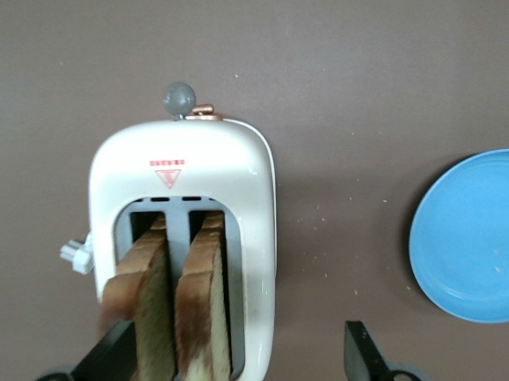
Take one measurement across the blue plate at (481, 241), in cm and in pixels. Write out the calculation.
Real size ≈ 19.4 cm
Edges: (481, 153), (481, 322)
Size in the image = 322 − 153 = 169 px
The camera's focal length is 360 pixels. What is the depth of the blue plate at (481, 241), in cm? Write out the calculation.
Depth = focal length × real size ÷ size in the image = 360 × 19.4 ÷ 169 = 41.3 cm
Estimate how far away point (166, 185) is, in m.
0.237
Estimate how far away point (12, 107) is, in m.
0.390
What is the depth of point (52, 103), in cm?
38.8
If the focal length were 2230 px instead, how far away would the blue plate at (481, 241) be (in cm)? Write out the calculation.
Depth = focal length × real size ÷ size in the image = 2230 × 19.4 ÷ 169 = 256.0 cm
